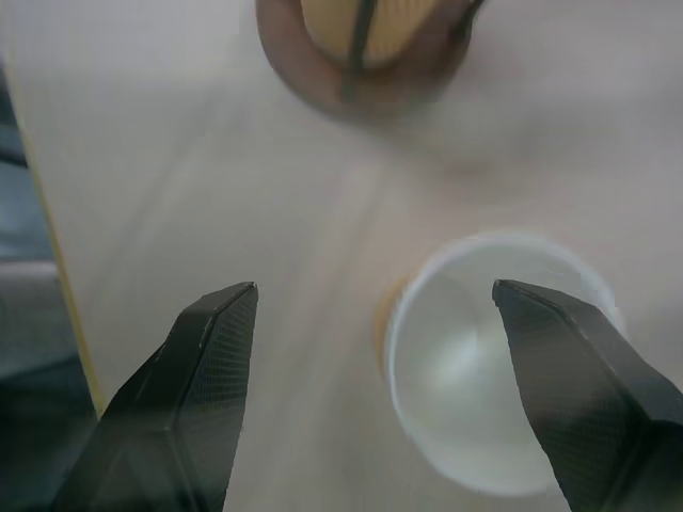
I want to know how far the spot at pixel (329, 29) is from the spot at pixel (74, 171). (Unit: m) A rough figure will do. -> Somewhere around 0.13 m.
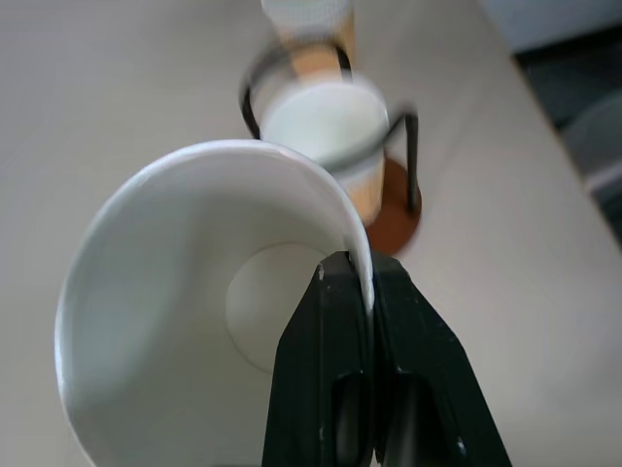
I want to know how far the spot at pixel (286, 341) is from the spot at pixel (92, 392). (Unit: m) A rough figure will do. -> Somewhere around 0.05 m.
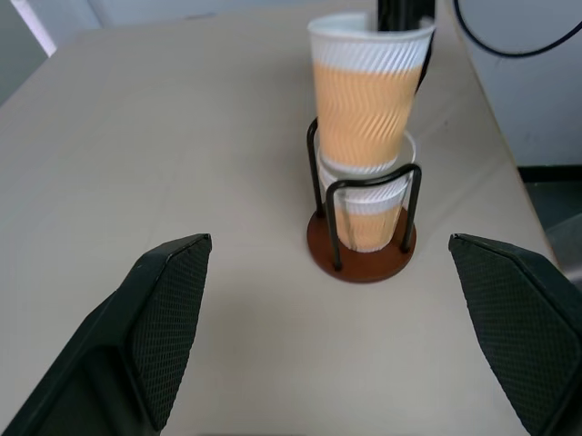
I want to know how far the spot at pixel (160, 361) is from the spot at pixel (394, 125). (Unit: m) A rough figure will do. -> Somewhere around 0.20 m.
